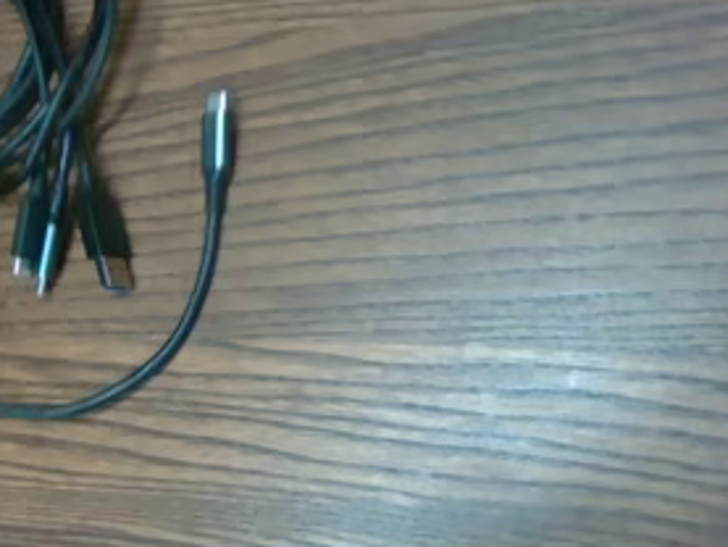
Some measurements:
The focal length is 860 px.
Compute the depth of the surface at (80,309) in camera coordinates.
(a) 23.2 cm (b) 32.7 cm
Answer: (b) 32.7 cm
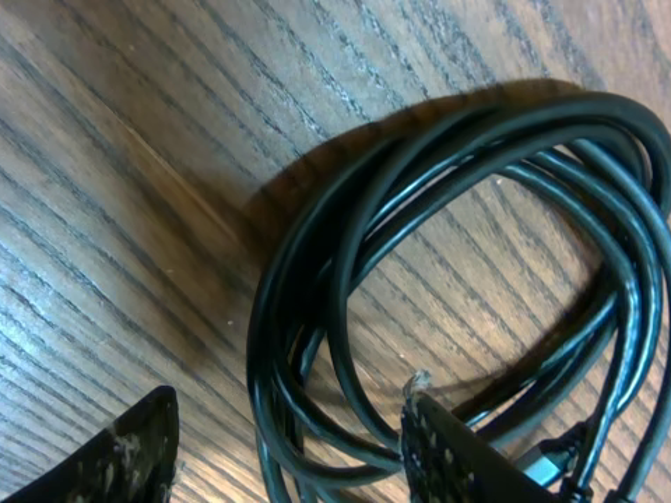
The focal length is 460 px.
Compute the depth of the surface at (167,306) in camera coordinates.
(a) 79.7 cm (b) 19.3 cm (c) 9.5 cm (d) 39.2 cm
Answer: (c) 9.5 cm
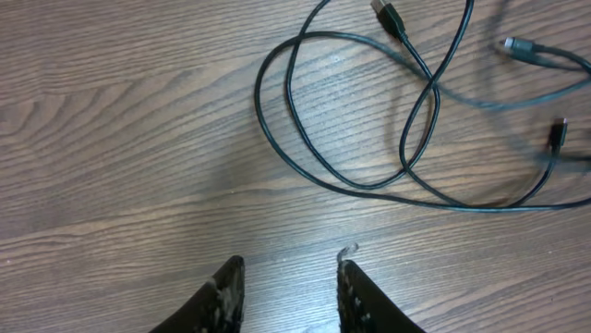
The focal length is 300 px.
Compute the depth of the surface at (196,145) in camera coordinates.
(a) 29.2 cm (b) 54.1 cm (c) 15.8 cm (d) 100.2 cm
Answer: (a) 29.2 cm
